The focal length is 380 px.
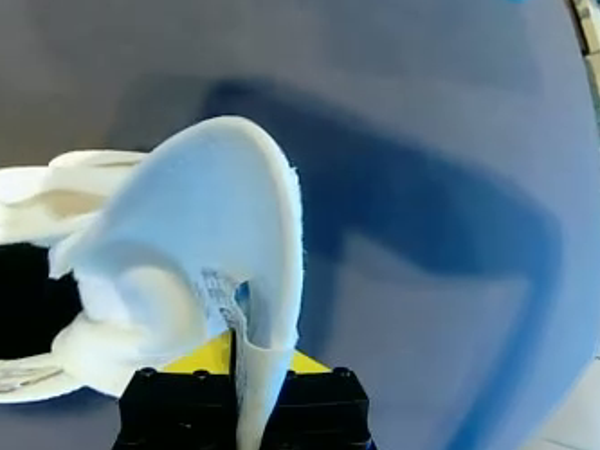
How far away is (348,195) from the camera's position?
0.827 feet

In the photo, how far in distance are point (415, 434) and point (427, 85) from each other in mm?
308

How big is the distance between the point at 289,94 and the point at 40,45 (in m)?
0.153

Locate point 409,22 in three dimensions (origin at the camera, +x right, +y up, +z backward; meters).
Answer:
(0.100, 0.171, -0.285)

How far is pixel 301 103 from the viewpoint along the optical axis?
233mm

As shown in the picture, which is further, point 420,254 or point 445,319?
point 445,319

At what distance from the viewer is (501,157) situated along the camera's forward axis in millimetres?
351

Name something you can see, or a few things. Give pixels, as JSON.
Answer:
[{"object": "lifted tongue", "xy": [231, 211]}]

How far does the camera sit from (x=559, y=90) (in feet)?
1.498

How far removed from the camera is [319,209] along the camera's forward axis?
0.241 m

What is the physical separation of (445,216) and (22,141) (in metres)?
0.306

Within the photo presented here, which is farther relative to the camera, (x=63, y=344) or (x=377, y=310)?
(x=377, y=310)

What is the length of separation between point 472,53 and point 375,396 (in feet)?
1.088

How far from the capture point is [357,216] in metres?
0.256

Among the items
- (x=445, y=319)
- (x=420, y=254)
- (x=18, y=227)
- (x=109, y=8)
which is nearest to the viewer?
(x=18, y=227)

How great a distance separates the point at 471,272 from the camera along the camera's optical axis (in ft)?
1.063

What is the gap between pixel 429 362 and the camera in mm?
302

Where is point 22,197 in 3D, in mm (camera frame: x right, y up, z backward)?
(-123, 10, -137)
